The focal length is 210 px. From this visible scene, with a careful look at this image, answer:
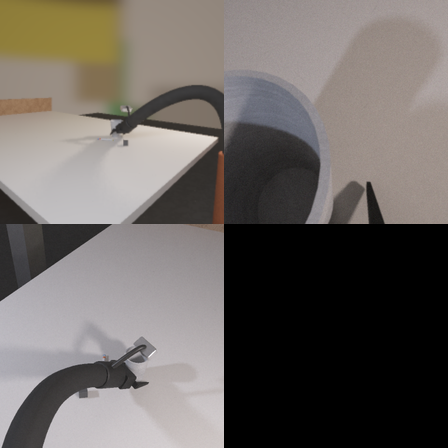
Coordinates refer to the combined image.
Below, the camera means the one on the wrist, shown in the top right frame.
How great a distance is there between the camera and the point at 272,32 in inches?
9.27

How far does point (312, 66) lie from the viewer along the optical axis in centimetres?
20.6

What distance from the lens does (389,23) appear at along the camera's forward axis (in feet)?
0.732

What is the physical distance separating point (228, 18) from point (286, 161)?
202mm

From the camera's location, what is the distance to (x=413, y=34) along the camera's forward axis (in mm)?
211

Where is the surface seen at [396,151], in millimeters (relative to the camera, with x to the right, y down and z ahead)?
(45, 29, 157)

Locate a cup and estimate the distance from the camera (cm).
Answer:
(245, 163), 12.8 cm

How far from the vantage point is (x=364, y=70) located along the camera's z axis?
0.645ft

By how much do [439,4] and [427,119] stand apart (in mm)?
143

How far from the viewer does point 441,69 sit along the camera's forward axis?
188mm

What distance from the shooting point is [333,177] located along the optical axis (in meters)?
0.153

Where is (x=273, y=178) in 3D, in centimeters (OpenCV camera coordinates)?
(-4.4, 4.8, 15.4)

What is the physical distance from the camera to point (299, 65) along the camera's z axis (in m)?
0.208

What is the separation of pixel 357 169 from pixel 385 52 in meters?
0.115
